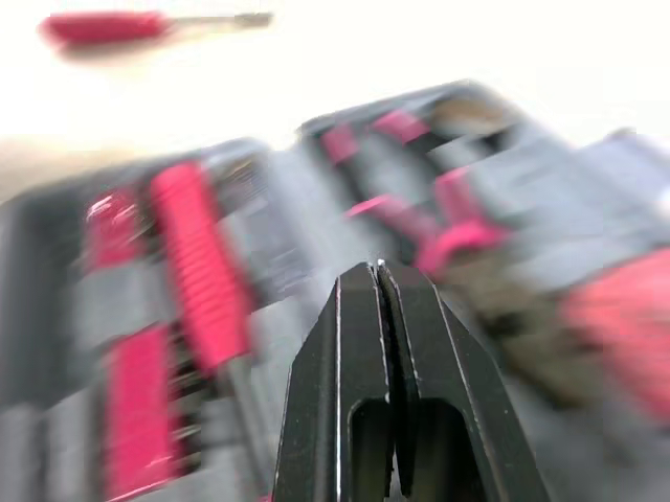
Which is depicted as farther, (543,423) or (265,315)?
(265,315)

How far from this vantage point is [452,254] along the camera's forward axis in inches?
5.97

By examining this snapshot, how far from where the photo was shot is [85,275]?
15.7 centimetres

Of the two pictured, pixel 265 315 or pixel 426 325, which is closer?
pixel 426 325

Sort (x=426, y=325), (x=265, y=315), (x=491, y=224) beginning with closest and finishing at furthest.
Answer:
(x=426, y=325), (x=265, y=315), (x=491, y=224)

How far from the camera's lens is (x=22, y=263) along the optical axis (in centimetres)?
15.8

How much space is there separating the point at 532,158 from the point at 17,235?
9.04 inches

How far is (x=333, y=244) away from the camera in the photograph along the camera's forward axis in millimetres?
157

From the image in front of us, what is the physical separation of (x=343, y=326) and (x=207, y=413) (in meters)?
0.07

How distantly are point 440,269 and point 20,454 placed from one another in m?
0.14

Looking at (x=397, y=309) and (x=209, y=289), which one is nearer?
(x=397, y=309)

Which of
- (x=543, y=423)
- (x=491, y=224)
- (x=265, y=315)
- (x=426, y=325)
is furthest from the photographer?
(x=491, y=224)

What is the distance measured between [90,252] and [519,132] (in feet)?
0.67

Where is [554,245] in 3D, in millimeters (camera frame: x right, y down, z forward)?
(85, -4, 157)

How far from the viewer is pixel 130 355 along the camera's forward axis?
0.419 feet

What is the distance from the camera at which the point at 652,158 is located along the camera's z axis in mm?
173

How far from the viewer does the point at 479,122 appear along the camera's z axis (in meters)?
0.21

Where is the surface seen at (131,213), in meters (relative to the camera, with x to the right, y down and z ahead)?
(-0.089, -0.018, 0.177)

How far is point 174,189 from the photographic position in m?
0.18

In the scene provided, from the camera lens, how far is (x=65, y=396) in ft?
0.41

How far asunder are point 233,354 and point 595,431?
10.8 cm

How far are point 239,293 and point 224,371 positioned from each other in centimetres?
2.8

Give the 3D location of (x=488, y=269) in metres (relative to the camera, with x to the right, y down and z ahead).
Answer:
(0.055, 0.005, 0.147)
